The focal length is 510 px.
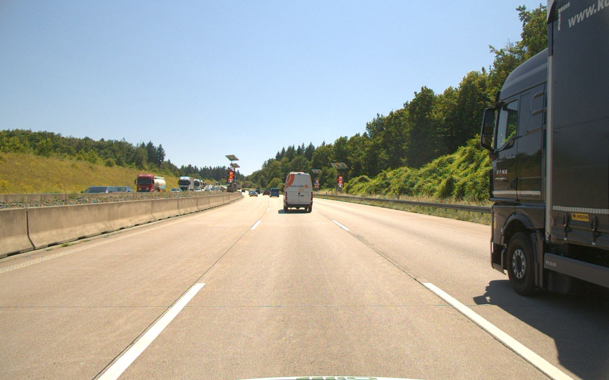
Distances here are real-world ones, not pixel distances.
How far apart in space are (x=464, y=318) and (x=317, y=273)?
3732 millimetres

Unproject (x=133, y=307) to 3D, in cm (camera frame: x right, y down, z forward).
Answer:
(-232, 152, 674)

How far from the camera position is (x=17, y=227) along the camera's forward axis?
40.0 ft

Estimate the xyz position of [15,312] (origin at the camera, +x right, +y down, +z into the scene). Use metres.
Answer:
(-3.69, 1.50, 6.42)

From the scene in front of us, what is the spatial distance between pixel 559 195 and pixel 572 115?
1.07 meters

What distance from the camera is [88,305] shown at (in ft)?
22.7

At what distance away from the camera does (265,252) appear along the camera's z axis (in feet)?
41.8

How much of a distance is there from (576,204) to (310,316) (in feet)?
11.5

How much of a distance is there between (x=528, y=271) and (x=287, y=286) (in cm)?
369

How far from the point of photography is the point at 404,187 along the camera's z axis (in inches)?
2164

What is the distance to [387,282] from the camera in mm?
8453

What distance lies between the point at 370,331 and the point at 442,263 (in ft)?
18.1

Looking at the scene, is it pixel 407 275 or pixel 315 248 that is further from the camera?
pixel 315 248

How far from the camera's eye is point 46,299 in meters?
7.24

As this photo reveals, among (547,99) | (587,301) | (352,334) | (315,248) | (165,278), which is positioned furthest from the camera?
(315,248)

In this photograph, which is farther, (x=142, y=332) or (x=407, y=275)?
(x=407, y=275)

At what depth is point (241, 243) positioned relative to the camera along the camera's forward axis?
48.0ft

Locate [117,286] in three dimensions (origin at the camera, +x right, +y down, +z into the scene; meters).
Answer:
(-3.09, 1.52, 8.24)

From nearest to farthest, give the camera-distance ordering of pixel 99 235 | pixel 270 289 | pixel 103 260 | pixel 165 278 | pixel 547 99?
pixel 547 99
pixel 270 289
pixel 165 278
pixel 103 260
pixel 99 235

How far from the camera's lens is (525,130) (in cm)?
760

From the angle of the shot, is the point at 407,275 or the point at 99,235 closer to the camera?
the point at 407,275

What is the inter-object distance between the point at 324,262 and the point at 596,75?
6.58m

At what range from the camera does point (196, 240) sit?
1588 cm
